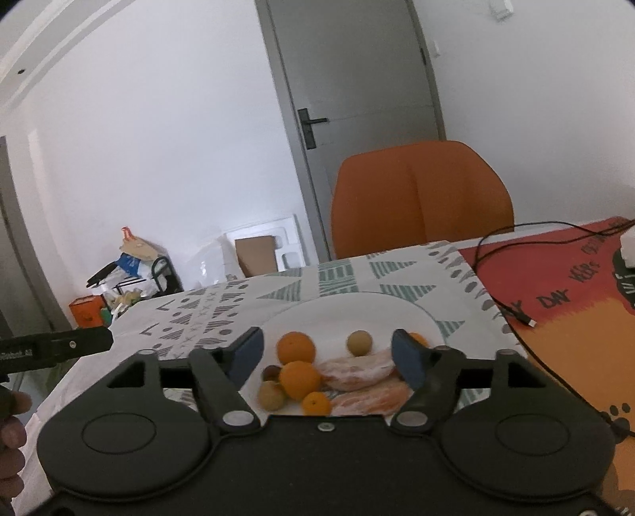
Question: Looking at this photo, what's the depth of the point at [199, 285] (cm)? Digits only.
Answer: 173.6

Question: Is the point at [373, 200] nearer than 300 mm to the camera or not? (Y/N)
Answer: N

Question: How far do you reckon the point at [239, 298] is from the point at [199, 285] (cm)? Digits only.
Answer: 141.7

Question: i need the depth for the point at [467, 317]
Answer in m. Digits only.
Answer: 0.306

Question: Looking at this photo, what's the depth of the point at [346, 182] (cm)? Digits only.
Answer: 71.3

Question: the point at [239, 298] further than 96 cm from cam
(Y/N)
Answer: N

